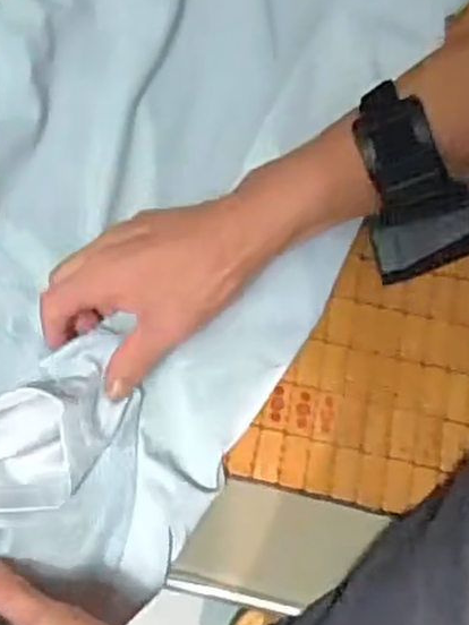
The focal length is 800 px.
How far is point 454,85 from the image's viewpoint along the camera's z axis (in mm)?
410

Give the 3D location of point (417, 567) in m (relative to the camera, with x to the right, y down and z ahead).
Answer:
(0.097, 0.138, 0.449)

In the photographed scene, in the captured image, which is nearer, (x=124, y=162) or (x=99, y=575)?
(x=99, y=575)

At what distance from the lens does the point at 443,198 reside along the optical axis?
1.391 feet

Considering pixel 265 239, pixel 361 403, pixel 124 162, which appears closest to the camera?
pixel 265 239

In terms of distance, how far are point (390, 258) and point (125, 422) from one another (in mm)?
186

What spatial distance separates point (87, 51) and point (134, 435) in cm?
28.8

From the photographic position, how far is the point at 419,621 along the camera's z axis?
431mm

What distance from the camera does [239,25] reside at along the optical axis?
615 millimetres

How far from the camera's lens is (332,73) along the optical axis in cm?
63.1

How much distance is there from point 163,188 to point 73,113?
8.6cm

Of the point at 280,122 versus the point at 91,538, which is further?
the point at 280,122

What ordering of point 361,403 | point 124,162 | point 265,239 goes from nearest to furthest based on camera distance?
1. point 265,239
2. point 361,403
3. point 124,162

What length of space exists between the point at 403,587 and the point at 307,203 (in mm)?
213

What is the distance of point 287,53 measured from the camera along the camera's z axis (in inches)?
24.69

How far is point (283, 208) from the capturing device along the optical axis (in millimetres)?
440

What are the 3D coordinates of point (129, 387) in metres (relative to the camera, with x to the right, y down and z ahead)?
(-0.064, 0.045, 0.477)

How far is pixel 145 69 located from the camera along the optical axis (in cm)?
59.8

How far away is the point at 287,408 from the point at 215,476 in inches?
2.71

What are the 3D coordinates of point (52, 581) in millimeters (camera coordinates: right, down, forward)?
(-107, 157, 462)

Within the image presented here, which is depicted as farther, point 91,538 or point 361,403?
point 361,403

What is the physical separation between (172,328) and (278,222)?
8.3 cm

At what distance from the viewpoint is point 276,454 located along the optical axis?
515mm
